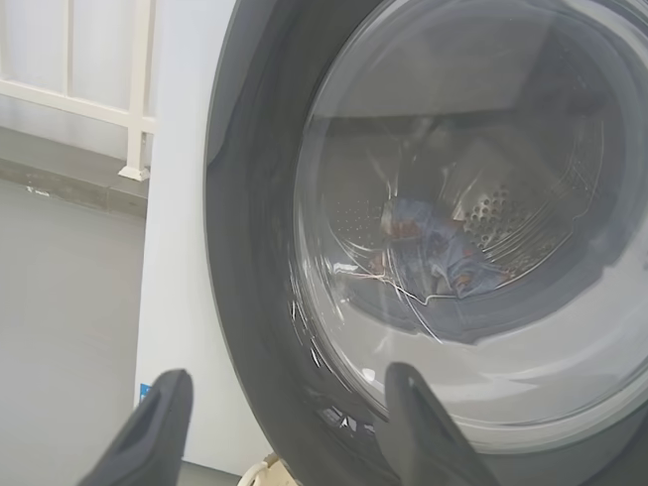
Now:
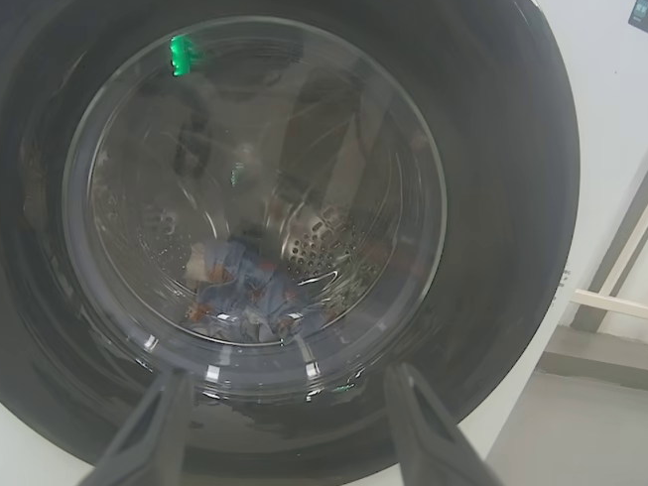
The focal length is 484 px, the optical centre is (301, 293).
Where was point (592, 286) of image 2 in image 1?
out of view
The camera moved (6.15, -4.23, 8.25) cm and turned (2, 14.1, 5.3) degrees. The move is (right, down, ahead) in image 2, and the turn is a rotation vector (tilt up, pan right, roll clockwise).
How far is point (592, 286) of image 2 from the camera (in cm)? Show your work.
In image 1: out of view, so can't triangulate
Depth by eye ≈ 144.7 cm
